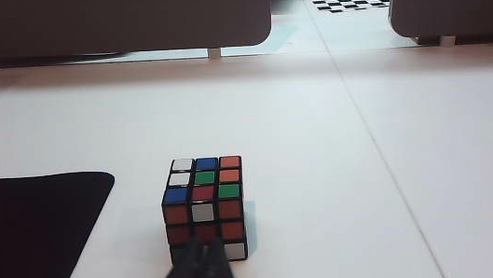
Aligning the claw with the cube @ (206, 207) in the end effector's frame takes 0.024 metres to the left and 0.147 metres down.
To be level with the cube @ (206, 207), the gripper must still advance 0.151 metres.
